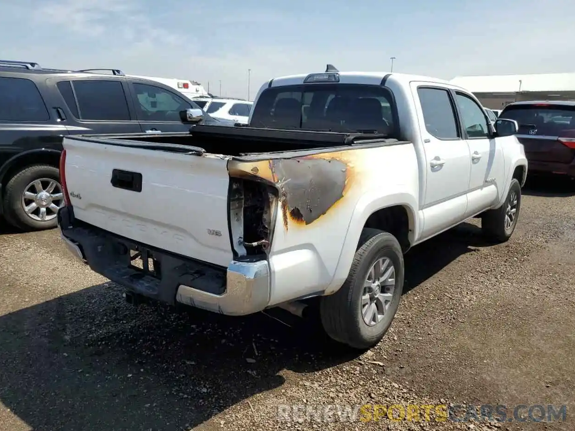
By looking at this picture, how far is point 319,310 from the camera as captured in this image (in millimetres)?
3102

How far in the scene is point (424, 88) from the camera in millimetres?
4136

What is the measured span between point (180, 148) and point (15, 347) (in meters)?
1.94

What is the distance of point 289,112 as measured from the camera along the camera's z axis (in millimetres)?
4511

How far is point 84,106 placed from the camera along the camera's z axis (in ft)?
21.0

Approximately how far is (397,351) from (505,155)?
3.17m

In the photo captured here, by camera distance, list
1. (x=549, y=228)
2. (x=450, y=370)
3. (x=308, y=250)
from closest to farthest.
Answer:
(x=308, y=250) < (x=450, y=370) < (x=549, y=228)

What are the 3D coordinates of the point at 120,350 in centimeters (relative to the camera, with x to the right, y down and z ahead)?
(-114, 93, 331)

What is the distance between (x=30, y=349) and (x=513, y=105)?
9714mm

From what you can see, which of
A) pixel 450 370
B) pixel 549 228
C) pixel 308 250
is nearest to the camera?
pixel 308 250

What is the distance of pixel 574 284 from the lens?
4.71 metres

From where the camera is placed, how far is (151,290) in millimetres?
2789

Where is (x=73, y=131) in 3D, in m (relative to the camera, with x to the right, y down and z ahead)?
(-2.74, -1.07, 6.20)

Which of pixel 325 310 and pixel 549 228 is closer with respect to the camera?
pixel 325 310

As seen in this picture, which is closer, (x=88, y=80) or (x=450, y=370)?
(x=450, y=370)

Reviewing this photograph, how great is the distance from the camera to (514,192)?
6.02 m

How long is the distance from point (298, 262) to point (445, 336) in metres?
1.67

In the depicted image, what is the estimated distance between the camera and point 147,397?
2812mm

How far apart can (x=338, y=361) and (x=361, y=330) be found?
0.29 meters

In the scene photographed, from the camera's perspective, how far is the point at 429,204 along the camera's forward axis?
395 cm

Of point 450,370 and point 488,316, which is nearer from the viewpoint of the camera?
point 450,370

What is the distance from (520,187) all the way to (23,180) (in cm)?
614

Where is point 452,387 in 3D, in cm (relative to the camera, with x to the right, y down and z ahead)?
(102, 106, 299)
